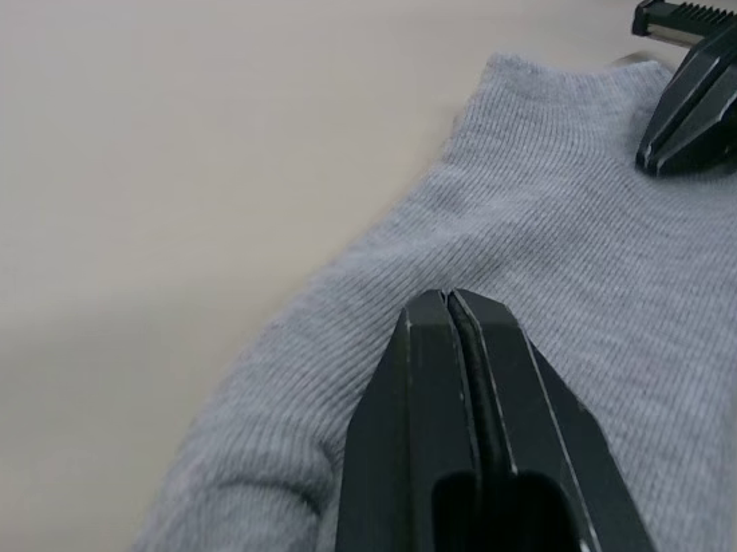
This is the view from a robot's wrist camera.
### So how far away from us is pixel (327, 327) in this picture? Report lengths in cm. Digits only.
9.2

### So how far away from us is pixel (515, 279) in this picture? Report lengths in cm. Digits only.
10.8

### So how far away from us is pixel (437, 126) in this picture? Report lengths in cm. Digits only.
15.3

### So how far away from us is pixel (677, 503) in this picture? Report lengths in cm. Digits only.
7.5

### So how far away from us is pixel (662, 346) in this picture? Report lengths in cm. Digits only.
9.6

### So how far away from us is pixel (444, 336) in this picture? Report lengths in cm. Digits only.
7.2

